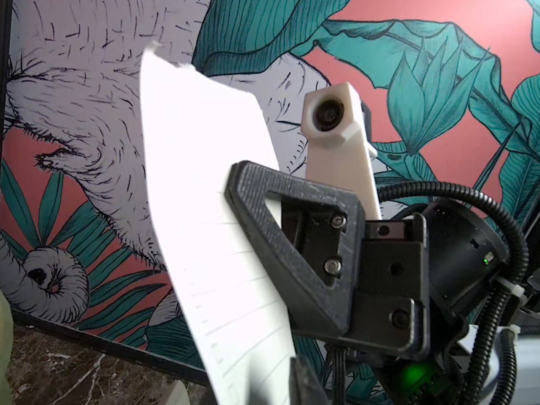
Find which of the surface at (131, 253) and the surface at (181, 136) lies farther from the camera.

The surface at (131, 253)

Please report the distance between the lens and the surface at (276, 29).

~50.4 centimeters

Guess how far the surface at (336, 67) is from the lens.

~51.4 centimeters

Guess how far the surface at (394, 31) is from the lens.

~49.8 centimeters

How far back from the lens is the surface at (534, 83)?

~52.1 centimeters

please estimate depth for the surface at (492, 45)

~50.2 centimeters

